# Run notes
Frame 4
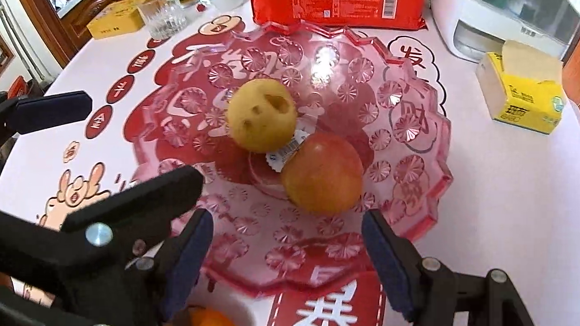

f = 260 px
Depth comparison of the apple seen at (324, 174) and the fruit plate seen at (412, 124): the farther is the fruit plate.
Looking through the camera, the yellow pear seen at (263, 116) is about 21.4 centimetres away.
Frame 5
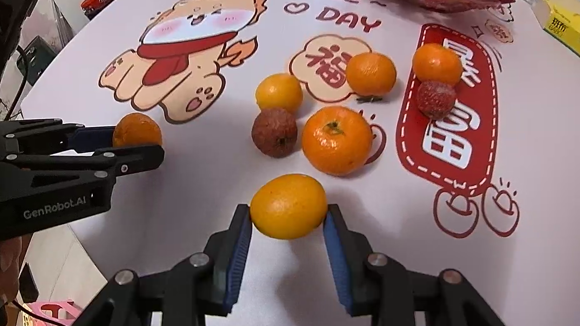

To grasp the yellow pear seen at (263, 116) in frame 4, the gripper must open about 6.5 centimetres.
